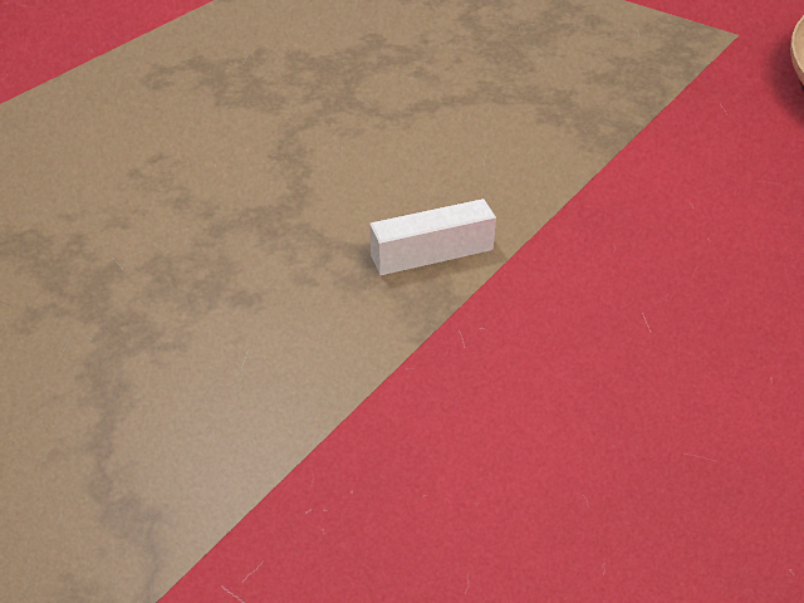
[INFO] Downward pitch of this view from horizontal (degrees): 44 deg
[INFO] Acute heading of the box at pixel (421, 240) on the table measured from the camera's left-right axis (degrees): 19 deg
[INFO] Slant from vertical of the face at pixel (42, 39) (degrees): 90 deg
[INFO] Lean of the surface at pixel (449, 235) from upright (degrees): 0 deg
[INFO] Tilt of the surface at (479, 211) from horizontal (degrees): 1 deg
